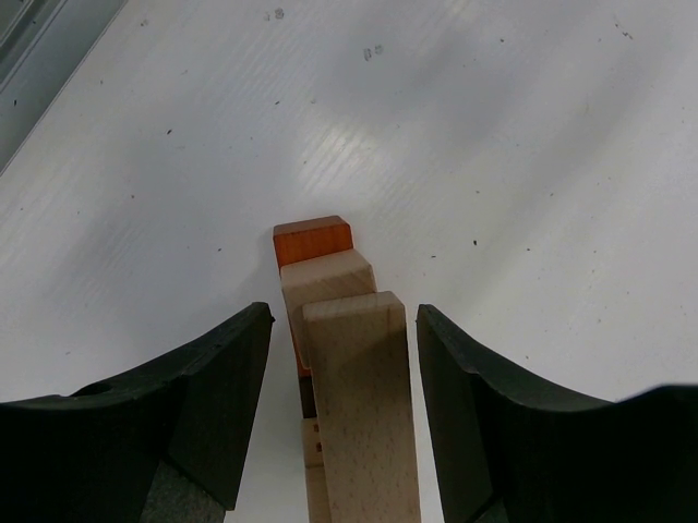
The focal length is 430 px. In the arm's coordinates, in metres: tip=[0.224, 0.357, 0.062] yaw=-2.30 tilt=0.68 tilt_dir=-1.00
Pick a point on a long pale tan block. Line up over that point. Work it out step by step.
Long pale tan block: pixel (357, 337)
Going straight down, the gripper lands at: (341, 313)
Error right in the picture ≈ 0.001 m
Error up in the picture ≈ 0.002 m
Picture right, in the arm's axes = (cos(yaw), sin(yaw)) = (cos(-2.30), sin(-2.30)) = (-0.666, -0.746)
Picture up, in the arm's axes = (-sin(yaw), cos(yaw)) = (0.746, -0.666)
Move = error right · picture right + error up · picture up = 0.001 · (-0.666, -0.746) + 0.002 · (0.746, -0.666) = (0.001, -0.002) m
New position = tip + move = (0.224, 0.357) + (0.001, -0.002) = (0.225, 0.355) m
Length of the move = √(0.001² + (-0.002)²) = 0.002 m
Lined up already (within 0.02 m)? 0.002 < 0.02, so yes
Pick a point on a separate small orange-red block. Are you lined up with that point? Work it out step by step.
Separate small orange-red block: pixel (321, 236)
Going straight down, the gripper lands at: (341, 313)
Error right in the picture ≈ -0.004 m
Error up in the picture ≈ 0.024 m
Picture right, in the arm's axes = (cos(yaw), sin(yaw)) = (cos(-2.30), sin(-2.30)) = (-0.666, -0.746)
Picture up, in the arm's axes = (-sin(yaw), cos(yaw)) = (0.746, -0.666)
Move = error right · picture right + error up · picture up = -0.004 · (-0.666, -0.746) + 0.024 · (0.746, -0.666) = (0.021, -0.013) m
New position = tip + move = (0.224, 0.357) + (0.021, -0.013) = (0.245, 0.344) m
Length of the move = √(0.021² + (-0.013)²) = 0.025 m
Lined up (within 0.02 m)? 0.025 ≥ 0.02, so no
